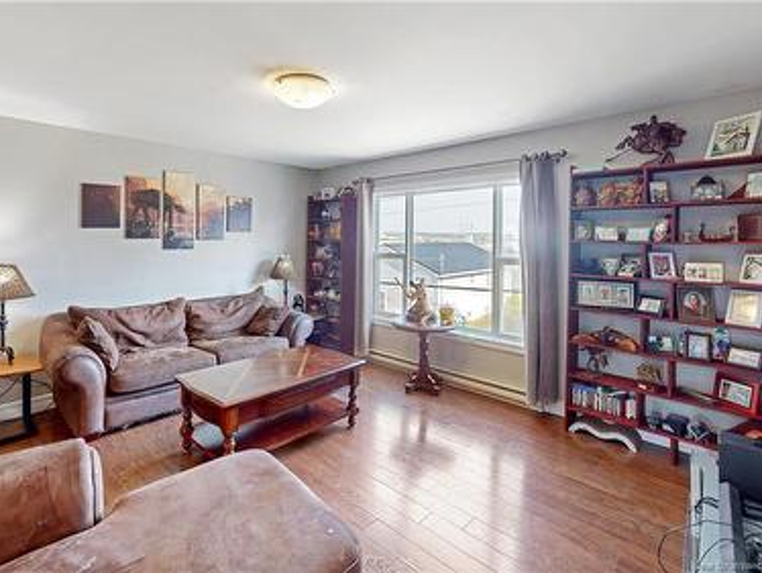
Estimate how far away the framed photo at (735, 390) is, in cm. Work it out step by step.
Edge pixels: (715, 385), (760, 400)
Real size ≈ 27.6 cm
Apparent size = sqrt((760 - 715)^2 + (400 - 385)^2) = 47 px
Focal length ≈ 420 px
Depth = focal length * real size / apparent size = 420 * 27.6 / 47 = 246.6 cm
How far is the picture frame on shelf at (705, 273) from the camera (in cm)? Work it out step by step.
Edge pixels: (681, 272), (724, 273)
Real size ≈ 26.1 cm
Apparent size = sqrt((724 - 681)^2 + (273 - 272)^2) = 43 px
Depth = focal length * real size / apparent size = 420 * 26.1 / 43 = 254.9 cm
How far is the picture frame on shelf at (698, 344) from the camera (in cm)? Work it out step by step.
Edge pixels: (698, 332), (698, 359)
Real size ≈ 16.9 cm
Apparent size = 359 - 332 = 27 px
Depth = focal length * real size / apparent size = 420 * 16.9 / 27 = 262.9 cm
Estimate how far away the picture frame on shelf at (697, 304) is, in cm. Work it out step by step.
Edge pixels: (677, 303), (713, 303)
Real size ≈ 22.9 cm
Apparent size = 713 - 677 = 36 px
Depth = focal length * real size / apparent size = 420 * 22.9 / 36 = 267.2 cm
